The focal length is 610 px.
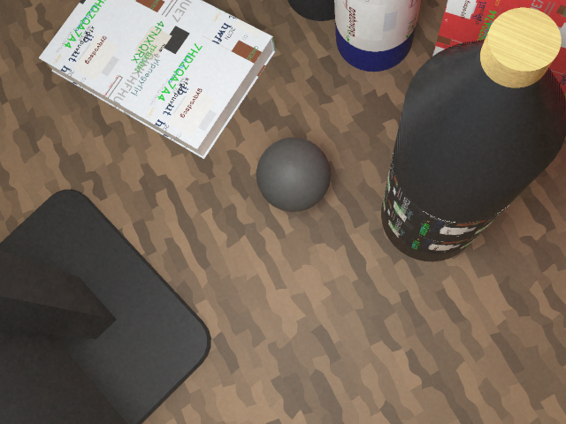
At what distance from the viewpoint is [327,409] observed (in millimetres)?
528

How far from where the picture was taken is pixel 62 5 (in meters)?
0.66

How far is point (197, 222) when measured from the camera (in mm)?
581

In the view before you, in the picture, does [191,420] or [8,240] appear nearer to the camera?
[191,420]

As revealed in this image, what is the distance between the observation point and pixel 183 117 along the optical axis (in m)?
0.58

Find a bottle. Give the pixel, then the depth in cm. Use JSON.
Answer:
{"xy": [474, 135], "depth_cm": 30.1}

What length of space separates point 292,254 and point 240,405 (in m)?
0.14

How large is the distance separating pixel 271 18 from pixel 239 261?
25.2cm

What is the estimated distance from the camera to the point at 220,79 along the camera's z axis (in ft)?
1.91

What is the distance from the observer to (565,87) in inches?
19.44

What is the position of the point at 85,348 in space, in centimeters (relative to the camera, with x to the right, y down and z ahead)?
(-17.8, 12.3, 55.2)

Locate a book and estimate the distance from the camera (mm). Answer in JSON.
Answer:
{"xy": [163, 63], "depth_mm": 594}

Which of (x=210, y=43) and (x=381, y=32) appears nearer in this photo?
(x=381, y=32)

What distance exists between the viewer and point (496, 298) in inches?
21.09

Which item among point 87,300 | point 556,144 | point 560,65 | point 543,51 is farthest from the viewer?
point 87,300

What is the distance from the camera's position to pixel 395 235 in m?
0.52

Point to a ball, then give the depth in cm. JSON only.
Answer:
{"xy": [293, 174], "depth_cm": 51.4}

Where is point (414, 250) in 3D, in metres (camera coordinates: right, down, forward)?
(0.112, 0.033, 0.520)

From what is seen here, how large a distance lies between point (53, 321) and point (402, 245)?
288mm
